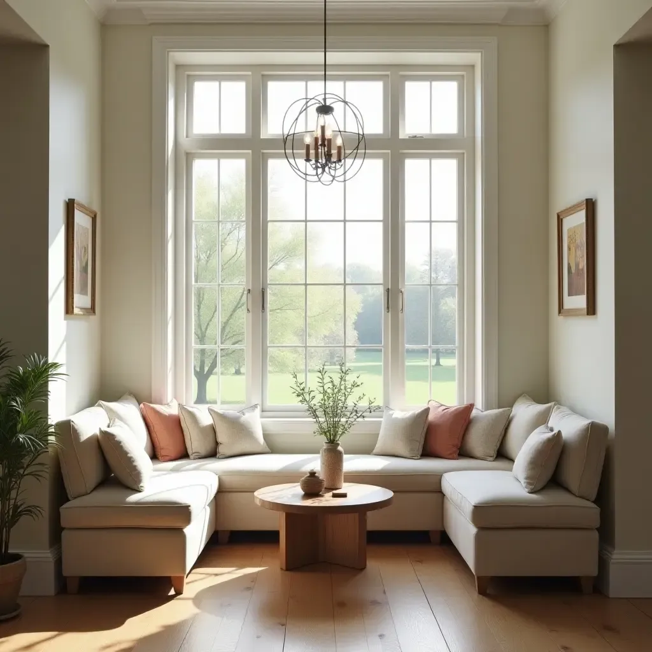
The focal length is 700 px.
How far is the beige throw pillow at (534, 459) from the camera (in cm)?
390.6
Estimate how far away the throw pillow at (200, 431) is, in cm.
494.1
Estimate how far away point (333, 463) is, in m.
4.27
